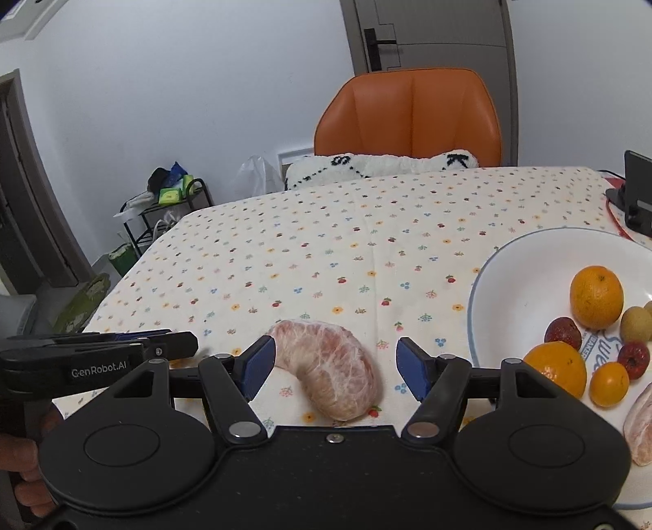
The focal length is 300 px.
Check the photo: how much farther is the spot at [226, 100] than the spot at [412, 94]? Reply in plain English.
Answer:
Just about 0.789 meters.
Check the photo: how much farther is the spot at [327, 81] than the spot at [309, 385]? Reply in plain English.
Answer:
Just about 1.211 meters.
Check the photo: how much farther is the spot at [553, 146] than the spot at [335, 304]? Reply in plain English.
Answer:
Just about 0.825 meters.
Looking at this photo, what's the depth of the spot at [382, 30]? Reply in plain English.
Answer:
Approximately 1.170 meters.
